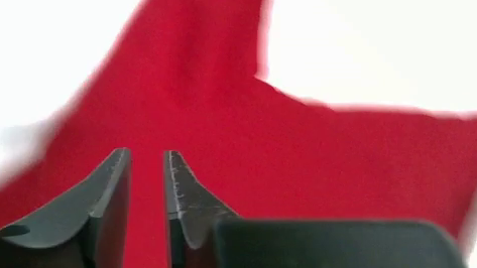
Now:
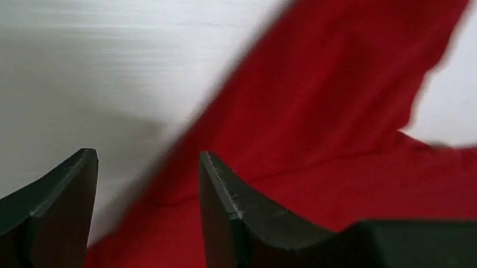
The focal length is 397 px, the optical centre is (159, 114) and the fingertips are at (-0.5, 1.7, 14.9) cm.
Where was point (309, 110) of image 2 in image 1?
[183, 59]
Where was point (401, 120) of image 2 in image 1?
[252, 68]
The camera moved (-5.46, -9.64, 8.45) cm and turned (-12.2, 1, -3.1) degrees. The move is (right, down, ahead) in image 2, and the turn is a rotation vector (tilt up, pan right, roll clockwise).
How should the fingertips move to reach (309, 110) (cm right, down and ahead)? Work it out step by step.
Match in image 1: (183, 59)
Lens distortion: small
Without the rotation = (183, 59) rotated by (12.2, -1, 3.1) degrees = (183, -30)
Parallax in y = -30 − 110 = -140 px
Pixels from centre = -30 − 114 = -144 px
Depth = (focal length × move down − pixels from centre × move ahead) ÷ parallax = (397 × (-9.64) − (-144) × 8.45) ÷ (-140) = (-3827.08 − (-1216.8)) ÷ (-140) = -2610.28 ÷ (-140) = 18.6 cm
Right of the camera = (x − centre x) × depth ÷ focal length = (309 − 159) × 18.6 ÷ 397 = 7.0 cm
Down from the camera = (y − centre y) × depth ÷ focal length = (110 − 114) × 18.6 ÷ 397 = -0.2 cm
Offset = (right, down, depth) − fingertips = (7.0, -0.2, 18.6) − (-0.5, 1.7, 14.9) = (7.5, -1.9, 3.7) cm
Between the fingers? no
